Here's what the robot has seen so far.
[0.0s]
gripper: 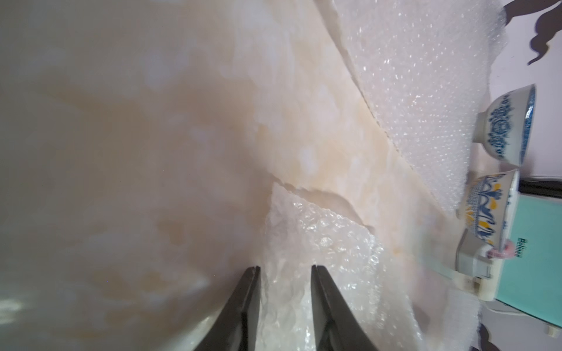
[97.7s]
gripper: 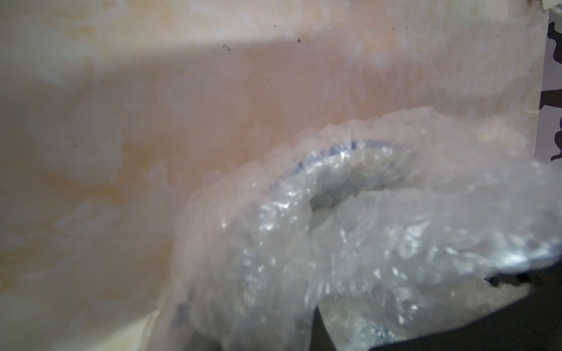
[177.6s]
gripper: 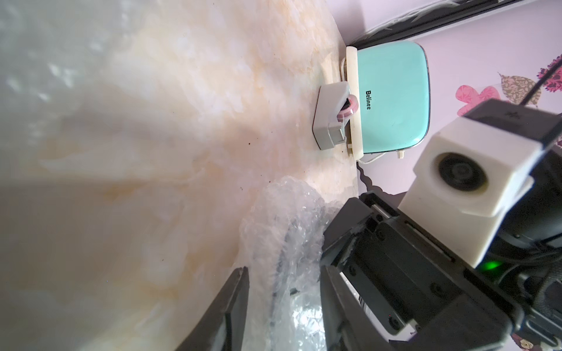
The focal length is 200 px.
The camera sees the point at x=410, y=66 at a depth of 46 cm.
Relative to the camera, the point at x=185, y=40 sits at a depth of 12 cm.
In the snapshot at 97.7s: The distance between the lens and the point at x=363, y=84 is 14 cm.
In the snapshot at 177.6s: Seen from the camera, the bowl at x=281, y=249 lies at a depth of 11 cm.
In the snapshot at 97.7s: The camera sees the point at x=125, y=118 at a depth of 8 cm.
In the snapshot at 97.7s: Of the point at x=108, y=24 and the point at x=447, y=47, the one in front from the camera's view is the point at x=108, y=24.
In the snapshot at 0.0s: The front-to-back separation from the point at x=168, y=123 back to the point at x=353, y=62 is 5 cm.
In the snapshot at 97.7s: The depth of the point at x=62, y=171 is 7 cm.
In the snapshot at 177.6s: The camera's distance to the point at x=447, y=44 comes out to 56 cm.
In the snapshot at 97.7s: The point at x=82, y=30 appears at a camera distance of 7 cm.
